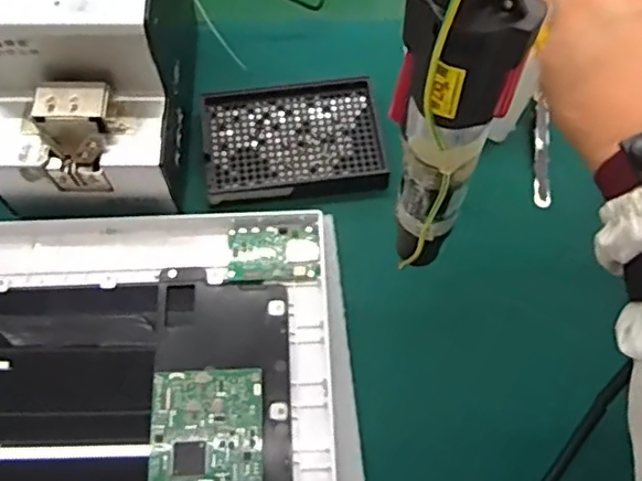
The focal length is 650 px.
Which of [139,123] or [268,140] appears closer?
[139,123]

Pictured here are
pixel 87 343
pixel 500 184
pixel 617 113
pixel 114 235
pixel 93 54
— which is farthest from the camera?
pixel 87 343

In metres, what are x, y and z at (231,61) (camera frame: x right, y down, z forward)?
(-0.075, -0.148, 0.538)

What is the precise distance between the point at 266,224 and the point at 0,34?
207mm

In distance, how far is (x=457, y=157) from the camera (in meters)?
0.28

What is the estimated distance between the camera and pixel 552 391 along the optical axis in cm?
47.8

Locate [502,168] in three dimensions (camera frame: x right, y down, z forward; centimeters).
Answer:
(14.5, -5.8, 52.6)

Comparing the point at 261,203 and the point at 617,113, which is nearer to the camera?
the point at 617,113

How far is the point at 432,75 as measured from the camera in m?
0.23

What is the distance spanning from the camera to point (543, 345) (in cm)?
49.4

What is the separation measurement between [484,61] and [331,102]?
31.4 cm

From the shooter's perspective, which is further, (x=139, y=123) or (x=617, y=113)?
(x=139, y=123)

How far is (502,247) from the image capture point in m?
0.52

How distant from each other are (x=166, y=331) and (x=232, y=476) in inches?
4.33

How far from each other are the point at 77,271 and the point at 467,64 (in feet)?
1.15

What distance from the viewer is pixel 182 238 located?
0.48 metres

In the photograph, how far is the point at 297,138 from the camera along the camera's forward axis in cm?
51.1

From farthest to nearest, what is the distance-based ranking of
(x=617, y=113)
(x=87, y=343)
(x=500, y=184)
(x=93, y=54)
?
(x=87, y=343) → (x=500, y=184) → (x=93, y=54) → (x=617, y=113)

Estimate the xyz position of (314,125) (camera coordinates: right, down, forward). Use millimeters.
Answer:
(-5, -91, 516)

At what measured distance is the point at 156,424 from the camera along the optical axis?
0.41m

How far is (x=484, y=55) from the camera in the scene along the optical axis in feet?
0.71

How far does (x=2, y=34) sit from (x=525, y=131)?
381 millimetres

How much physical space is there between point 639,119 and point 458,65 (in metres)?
0.15
